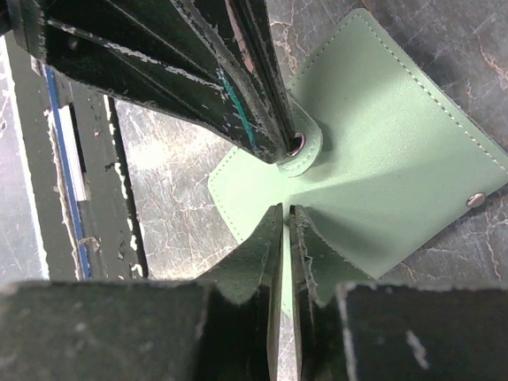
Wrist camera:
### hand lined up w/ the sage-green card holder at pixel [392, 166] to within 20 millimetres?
No.

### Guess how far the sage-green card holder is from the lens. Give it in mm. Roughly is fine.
Close to 129 millimetres.

